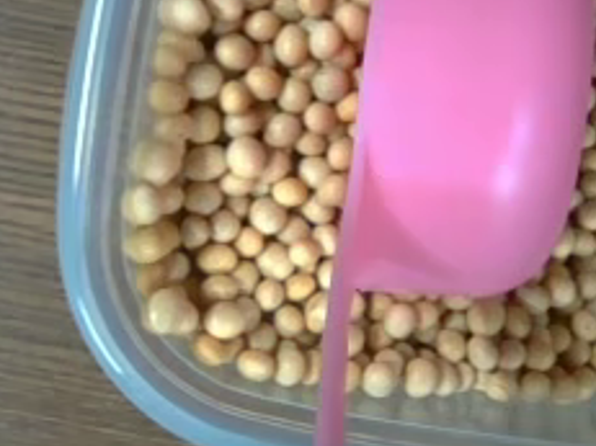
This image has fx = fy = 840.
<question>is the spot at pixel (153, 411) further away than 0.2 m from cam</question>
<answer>no</answer>
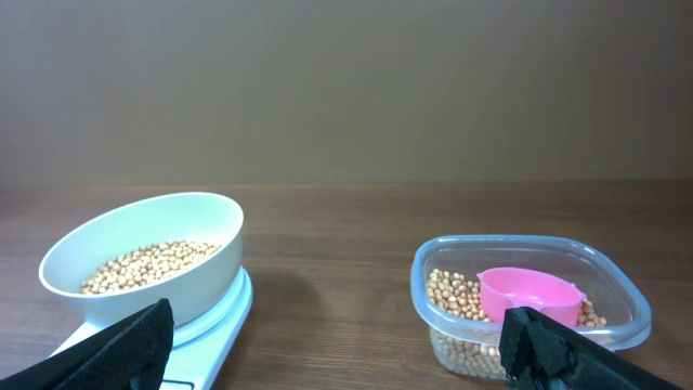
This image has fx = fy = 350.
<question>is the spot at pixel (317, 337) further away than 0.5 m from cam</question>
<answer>no</answer>
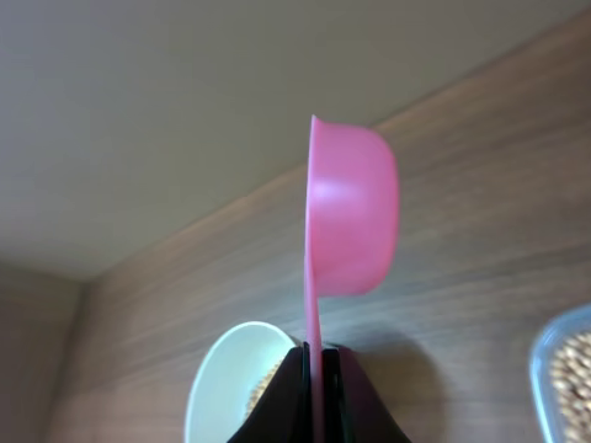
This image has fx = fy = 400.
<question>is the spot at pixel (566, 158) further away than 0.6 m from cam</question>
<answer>no</answer>
